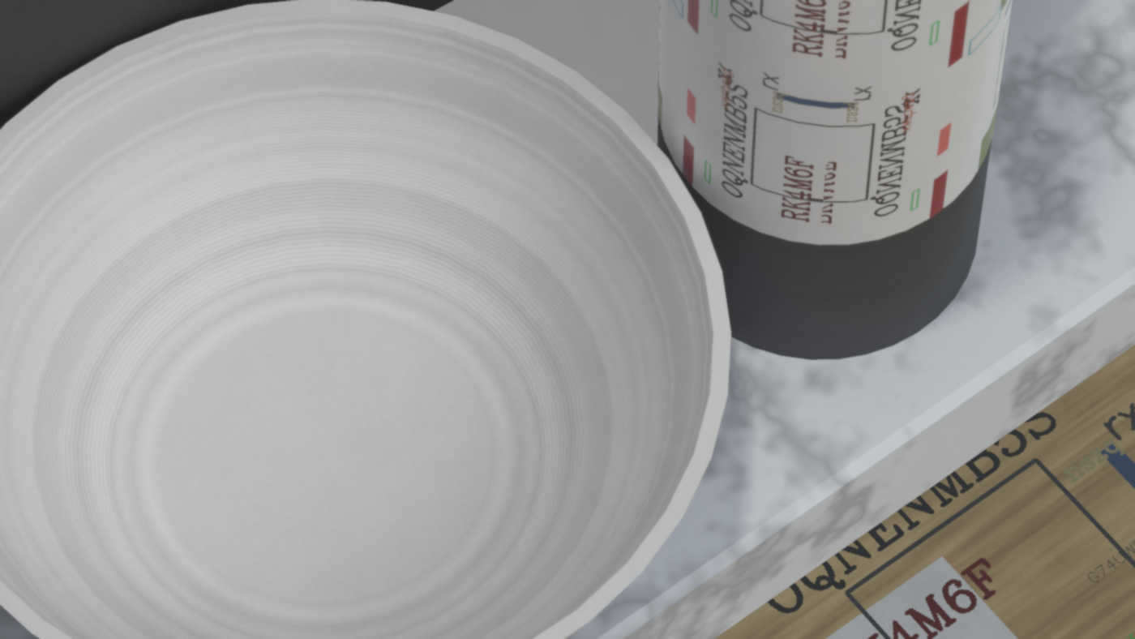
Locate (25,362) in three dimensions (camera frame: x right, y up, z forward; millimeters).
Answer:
(-96, -8, 778)

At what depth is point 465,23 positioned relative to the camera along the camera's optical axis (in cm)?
78.4

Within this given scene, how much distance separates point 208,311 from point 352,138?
41 mm

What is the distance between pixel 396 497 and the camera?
78.1 cm

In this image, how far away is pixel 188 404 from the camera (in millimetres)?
791

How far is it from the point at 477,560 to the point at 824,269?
0.08 meters

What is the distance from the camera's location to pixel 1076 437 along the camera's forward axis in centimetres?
158.8

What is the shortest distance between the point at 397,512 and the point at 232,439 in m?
0.03

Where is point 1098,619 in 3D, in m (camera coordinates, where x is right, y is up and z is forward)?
(0.188, -0.106, 1.551)

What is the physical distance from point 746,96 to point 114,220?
0.13 metres

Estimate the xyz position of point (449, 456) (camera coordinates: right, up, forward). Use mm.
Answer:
(-21, -25, 785)

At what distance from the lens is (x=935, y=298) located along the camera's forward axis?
0.80 meters

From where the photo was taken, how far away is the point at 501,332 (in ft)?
2.61

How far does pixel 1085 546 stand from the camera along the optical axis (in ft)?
5.14

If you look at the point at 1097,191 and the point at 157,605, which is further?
the point at 1097,191

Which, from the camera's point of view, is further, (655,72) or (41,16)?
(655,72)

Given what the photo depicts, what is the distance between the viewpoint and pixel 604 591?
72.6 cm

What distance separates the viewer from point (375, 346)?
0.80 meters

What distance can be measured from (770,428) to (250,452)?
0.09 metres

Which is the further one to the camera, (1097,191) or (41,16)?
(1097,191)

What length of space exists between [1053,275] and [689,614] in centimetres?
9.4
